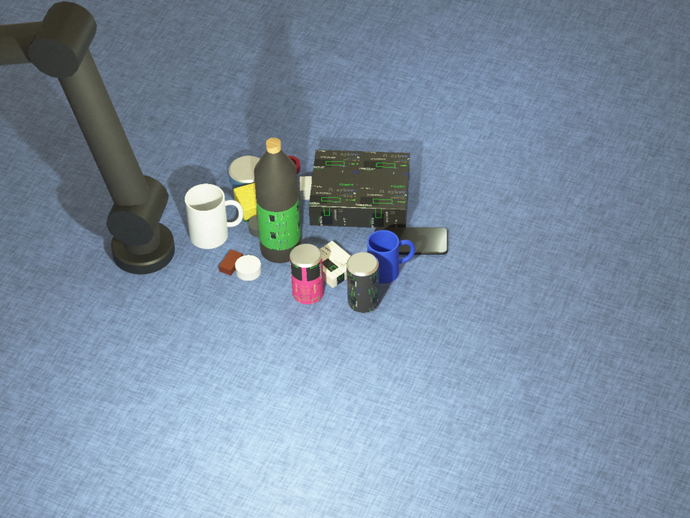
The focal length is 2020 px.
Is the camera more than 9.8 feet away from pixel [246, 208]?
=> yep
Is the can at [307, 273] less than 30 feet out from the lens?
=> yep
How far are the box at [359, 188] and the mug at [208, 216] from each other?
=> approx. 1.1 feet
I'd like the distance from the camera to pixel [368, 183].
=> approx. 14.3 feet
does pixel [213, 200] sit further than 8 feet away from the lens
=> yep
